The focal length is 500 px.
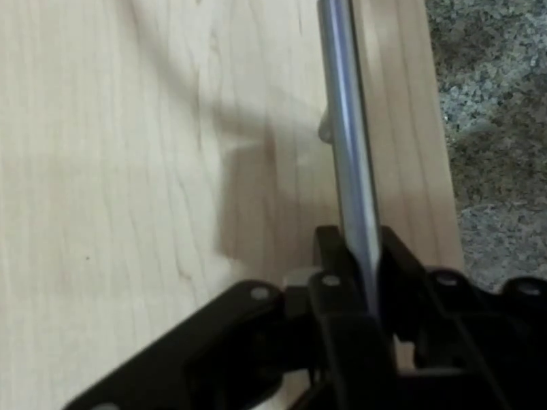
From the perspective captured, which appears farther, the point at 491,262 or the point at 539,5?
the point at 539,5

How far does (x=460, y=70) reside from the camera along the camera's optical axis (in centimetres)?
50.8

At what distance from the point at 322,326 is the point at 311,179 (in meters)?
0.088

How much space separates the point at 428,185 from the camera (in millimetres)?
182

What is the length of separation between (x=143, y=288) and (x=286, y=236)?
52 millimetres

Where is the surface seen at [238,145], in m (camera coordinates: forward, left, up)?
(0.182, 0.013, 0.022)

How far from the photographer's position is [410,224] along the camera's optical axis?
0.179 meters

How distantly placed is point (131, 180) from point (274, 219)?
52 millimetres

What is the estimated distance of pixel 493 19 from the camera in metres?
0.521

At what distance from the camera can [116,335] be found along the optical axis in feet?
0.544

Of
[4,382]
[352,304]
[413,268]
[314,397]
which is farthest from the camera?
[4,382]

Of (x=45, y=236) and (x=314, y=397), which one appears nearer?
(x=314, y=397)

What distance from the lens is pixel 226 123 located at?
184mm

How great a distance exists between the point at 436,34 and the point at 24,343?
0.483 metres

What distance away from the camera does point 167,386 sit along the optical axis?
8.9 centimetres

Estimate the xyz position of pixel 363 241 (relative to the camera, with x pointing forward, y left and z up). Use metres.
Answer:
(0.145, -0.026, -0.011)

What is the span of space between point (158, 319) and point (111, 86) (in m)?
0.086

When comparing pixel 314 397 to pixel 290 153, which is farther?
pixel 290 153

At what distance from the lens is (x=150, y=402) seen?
8.5cm

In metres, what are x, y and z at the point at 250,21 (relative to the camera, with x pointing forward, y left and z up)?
(0.193, 0.009, 0.071)

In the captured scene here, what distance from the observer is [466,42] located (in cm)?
51.4

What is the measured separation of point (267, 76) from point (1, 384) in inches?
5.50

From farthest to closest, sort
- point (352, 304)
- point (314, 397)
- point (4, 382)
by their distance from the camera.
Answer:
point (4, 382)
point (352, 304)
point (314, 397)
